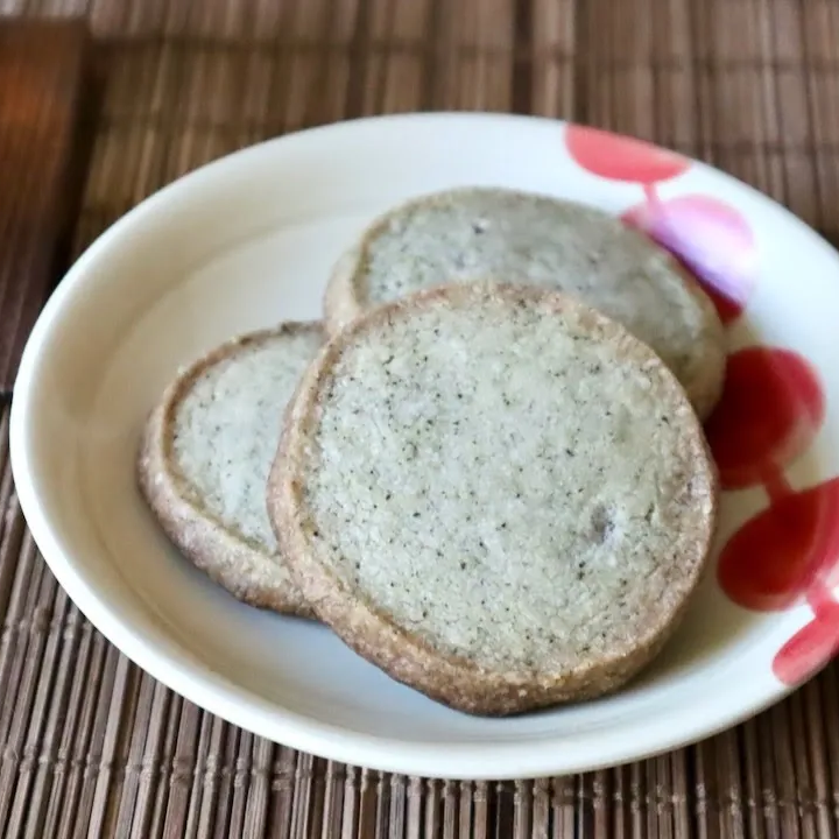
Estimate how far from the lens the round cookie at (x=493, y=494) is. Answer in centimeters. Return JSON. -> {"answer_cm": 24.4}
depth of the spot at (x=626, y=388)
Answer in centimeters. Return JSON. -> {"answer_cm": 25.3}
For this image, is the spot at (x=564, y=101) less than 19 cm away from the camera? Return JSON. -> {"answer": false}
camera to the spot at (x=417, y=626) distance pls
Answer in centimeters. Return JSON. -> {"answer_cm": 23.5}
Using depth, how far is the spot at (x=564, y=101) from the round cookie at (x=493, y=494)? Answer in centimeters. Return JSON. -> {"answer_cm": 12.2}
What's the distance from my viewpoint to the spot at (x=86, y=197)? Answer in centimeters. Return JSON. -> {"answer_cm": 32.1}
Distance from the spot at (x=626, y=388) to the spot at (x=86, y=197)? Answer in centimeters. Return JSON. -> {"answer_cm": 11.5}
